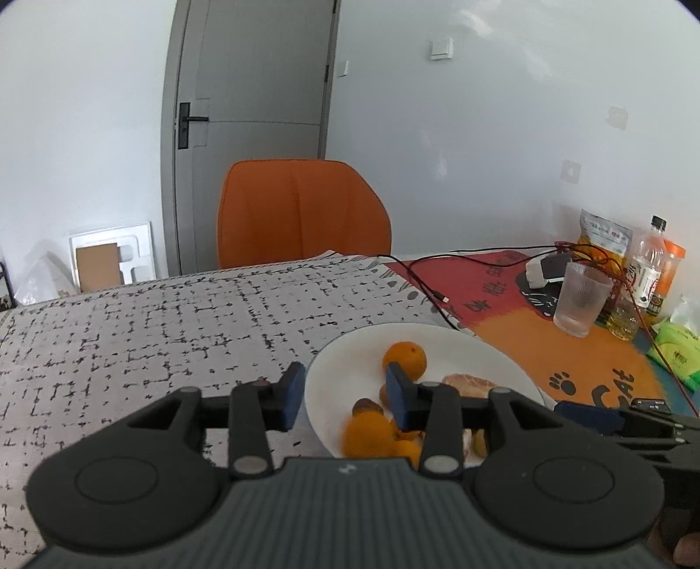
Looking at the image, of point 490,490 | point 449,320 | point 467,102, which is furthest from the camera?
point 467,102

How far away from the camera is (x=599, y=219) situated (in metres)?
0.556

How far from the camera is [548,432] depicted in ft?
0.206

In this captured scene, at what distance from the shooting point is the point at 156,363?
282mm

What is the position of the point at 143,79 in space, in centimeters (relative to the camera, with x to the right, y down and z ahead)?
(-96.3, -100.4, 105.1)

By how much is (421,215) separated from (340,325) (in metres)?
0.875

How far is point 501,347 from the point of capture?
0.388 meters

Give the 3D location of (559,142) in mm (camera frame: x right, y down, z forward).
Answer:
(546, -389, 643)

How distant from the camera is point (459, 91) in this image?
0.875 meters

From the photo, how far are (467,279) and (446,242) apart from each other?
530mm

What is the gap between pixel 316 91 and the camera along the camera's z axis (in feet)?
5.001

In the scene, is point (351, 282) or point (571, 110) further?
point (571, 110)

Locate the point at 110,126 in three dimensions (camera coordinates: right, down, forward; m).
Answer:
(-1.120, -0.781, 1.073)

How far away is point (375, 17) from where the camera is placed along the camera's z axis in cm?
111.1

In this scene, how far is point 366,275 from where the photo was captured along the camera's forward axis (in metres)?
0.517

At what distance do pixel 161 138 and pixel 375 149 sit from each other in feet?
3.334

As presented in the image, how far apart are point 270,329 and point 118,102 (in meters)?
1.521

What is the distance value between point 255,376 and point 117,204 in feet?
4.957

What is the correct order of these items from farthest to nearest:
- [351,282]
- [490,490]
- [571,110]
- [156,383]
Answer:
1. [571,110]
2. [351,282]
3. [156,383]
4. [490,490]

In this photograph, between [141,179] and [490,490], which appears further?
[141,179]

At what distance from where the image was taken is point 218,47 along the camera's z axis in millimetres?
1156

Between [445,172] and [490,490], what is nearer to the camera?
[490,490]

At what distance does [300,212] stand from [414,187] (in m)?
0.542
